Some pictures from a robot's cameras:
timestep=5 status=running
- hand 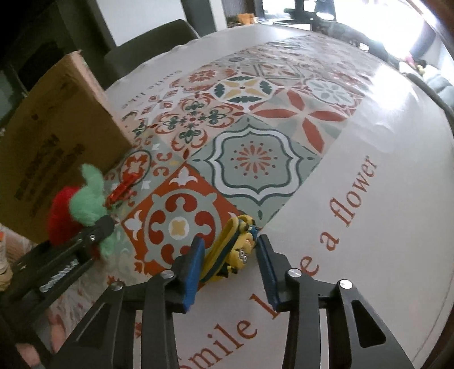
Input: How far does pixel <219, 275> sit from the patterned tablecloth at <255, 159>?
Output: 0.106 meters
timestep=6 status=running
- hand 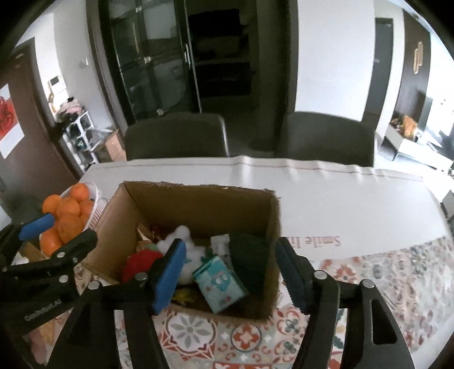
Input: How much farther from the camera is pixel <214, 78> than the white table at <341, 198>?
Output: 0.788 meters
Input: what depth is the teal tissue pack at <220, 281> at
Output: 0.206 meters
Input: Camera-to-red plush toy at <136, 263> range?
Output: 0.200 meters
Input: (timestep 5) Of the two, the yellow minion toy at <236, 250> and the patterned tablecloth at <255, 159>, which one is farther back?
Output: the patterned tablecloth
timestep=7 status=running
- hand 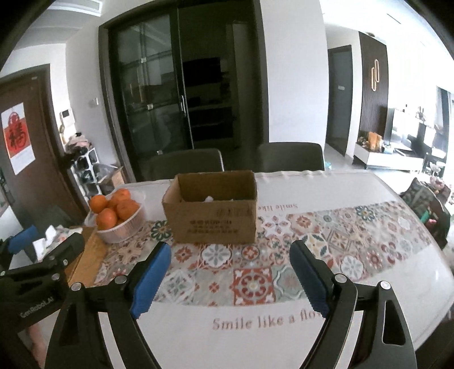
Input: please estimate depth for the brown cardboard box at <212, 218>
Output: 0.422 meters
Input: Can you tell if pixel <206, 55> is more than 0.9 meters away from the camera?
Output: yep
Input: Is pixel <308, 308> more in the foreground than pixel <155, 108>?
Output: yep
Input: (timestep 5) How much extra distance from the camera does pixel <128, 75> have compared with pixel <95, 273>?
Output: 0.245 meters
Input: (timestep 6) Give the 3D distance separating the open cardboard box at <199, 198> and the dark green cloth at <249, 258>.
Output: 0.116 meters
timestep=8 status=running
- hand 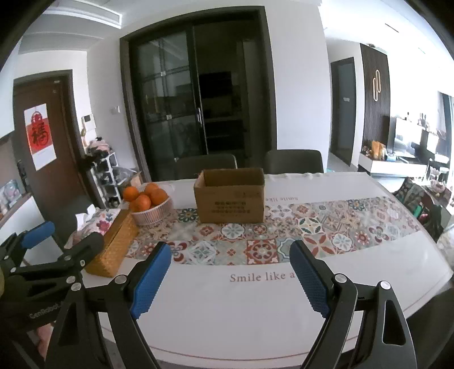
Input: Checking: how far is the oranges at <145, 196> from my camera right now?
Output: 0.623 meters
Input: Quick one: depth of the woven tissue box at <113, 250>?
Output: 0.453 meters
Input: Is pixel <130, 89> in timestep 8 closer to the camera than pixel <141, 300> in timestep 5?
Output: nope
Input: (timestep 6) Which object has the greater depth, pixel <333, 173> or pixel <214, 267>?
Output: pixel <333, 173>
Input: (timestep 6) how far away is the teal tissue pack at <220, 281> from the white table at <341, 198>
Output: 0.348 meters
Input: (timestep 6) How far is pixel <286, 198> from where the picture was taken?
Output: 0.388 meters
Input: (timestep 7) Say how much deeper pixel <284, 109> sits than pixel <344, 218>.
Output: 0.849 meters
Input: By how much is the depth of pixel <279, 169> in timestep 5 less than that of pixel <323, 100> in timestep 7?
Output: 1.127 meters
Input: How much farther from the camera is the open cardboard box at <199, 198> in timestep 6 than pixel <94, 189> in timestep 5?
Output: 0.107 meters
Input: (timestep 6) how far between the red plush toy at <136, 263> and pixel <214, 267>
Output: 0.107 meters
